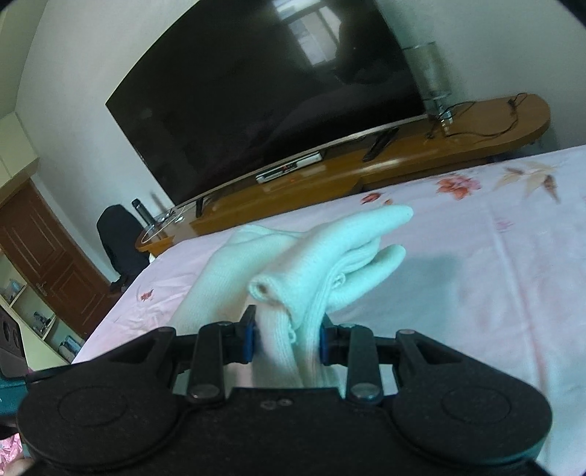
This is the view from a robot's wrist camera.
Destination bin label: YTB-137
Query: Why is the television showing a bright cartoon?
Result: The television isn't showing a cartoon; its screen is dark, with only a reflection on it.
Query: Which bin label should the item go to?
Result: Bin YTB-137
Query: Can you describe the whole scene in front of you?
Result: I'm looking at a bedroom, tilted in view, with a pale green cloth bunched up in my black gripper above a bed with a white, floral-patterned sheet. Behind the bed, a large dark TV is above a wooden shelf with some cables and a glass object on it. On the left there are a brown wooden door, a black chair and some shelves.
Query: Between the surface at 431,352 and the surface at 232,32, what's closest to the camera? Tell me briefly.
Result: The nearer one is the surface at 431,352.
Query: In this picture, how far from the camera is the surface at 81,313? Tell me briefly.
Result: It's 240.3 centimetres away.
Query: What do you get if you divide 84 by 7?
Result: Dividing 84 by 7 gives 12.
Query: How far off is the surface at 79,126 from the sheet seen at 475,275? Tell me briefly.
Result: The distance is about 237.1 centimetres.
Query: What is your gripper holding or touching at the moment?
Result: My gripper is holding a pale green cloth between its black fingers.
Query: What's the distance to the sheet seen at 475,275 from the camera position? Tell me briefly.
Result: The depth is 22.7 centimetres.
